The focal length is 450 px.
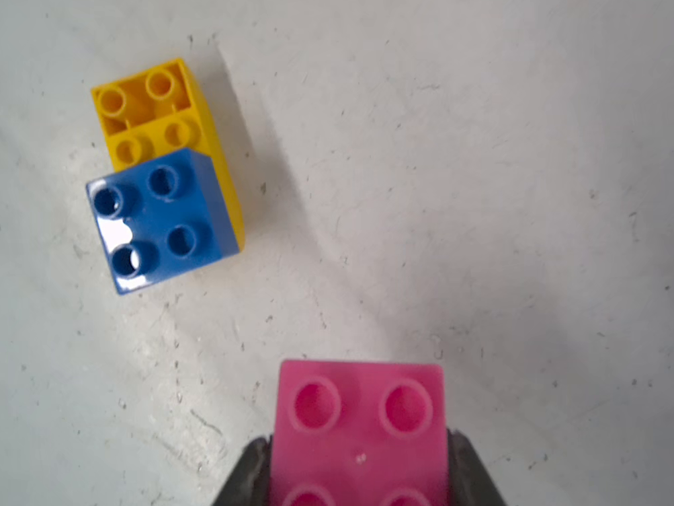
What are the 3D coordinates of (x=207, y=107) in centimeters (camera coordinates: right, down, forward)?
(-4.6, -4.9, 16.0)

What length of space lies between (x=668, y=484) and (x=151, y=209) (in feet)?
0.661

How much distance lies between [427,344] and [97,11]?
0.548ft

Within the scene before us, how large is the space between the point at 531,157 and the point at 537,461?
104 millimetres

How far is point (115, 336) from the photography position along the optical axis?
17.1cm

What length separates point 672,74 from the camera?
0.160 meters

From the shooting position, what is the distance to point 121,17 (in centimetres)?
16.3

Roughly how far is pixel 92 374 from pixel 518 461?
0.518 ft

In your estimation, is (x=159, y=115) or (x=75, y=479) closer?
(x=159, y=115)

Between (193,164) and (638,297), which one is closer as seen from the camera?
(193,164)

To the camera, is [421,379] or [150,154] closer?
[421,379]

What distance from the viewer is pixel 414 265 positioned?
0.167 meters

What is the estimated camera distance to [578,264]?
166mm

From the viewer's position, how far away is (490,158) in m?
0.164

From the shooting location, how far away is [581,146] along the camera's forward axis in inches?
6.41

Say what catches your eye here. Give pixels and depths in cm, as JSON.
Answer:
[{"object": "blue brick", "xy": [157, 215], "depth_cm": 12.9}]

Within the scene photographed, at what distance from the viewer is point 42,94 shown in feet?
0.545

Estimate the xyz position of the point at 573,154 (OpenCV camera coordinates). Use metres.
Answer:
(0.089, -0.035, 0.163)
